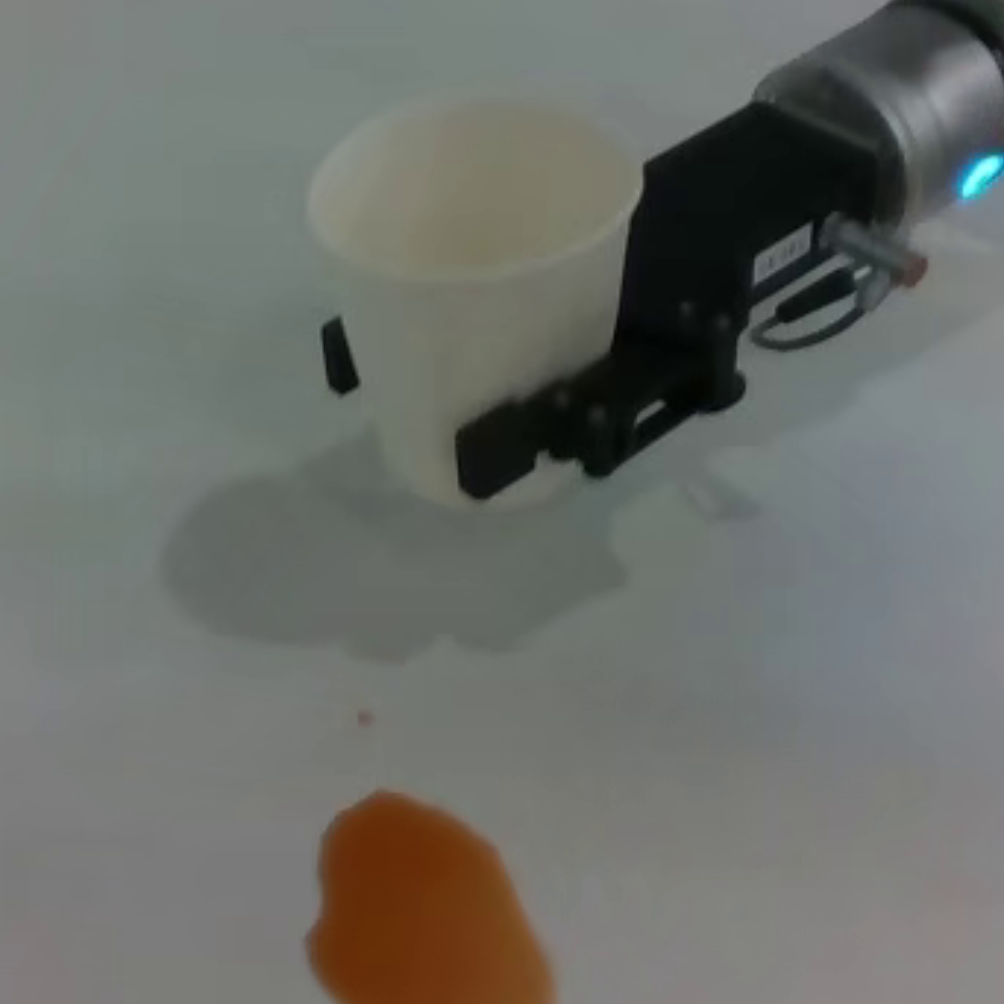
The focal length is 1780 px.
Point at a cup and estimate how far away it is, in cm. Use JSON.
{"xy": [474, 295], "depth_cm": 39.7}
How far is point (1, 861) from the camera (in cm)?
40.5
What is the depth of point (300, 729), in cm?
44.0
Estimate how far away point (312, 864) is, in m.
0.408
